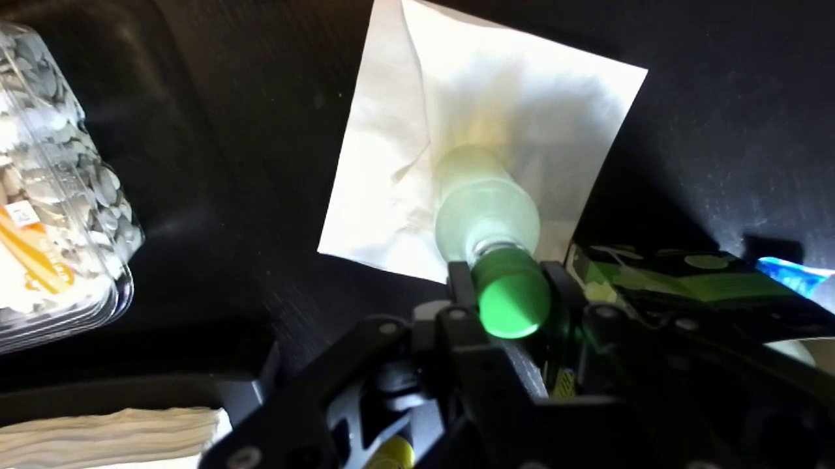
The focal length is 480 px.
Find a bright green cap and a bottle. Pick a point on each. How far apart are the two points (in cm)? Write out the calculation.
Bright green cap: at (511, 284), depth ≈ 15.8 cm
Bottle: at (485, 215), depth ≈ 20.3 cm
Offset in the image plane ≈ 2.5 cm
Depth offset = 20.3 - 15.8 = 4.5 cm
Straight-line distance = √(offset in the image plane² + depth offset²) = √(2.5² + 4.5²) = 5.1 cm
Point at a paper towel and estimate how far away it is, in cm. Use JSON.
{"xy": [468, 82], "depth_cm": 28.4}
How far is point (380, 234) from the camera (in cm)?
31.8
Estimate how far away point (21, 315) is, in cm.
26.3
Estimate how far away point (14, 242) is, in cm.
24.4
